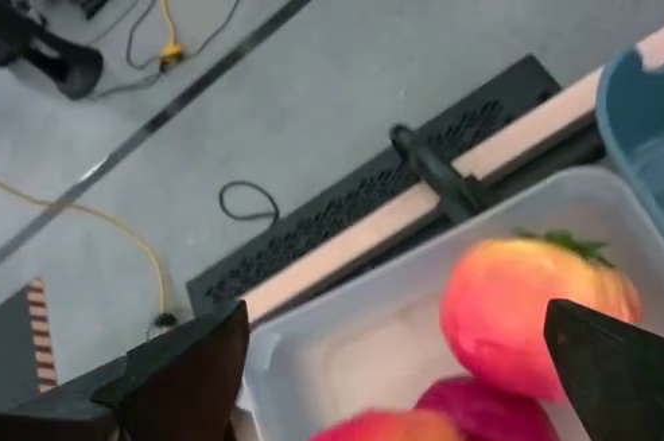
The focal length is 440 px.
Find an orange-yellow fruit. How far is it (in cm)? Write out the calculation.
Location: (512, 273)
Endpoints: (471, 373), (590, 246)
Apparent size = √((590 - 471)² + (373 - 246)²) = 174 px
Physical size ≈ 6.5 cm
Depth = focal length · physical size / apparent size = 440 · 6.5 / 174 = 16.4 cm
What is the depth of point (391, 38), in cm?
128.4
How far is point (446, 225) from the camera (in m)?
0.236
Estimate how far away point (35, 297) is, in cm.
155.5
